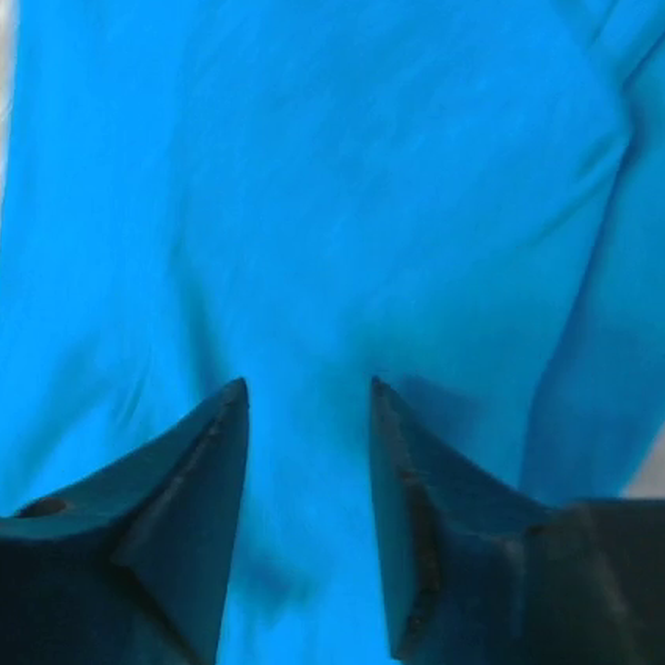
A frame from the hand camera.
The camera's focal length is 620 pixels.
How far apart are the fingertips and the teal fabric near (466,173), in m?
about 0.066 meters

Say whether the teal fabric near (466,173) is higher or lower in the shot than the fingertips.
higher

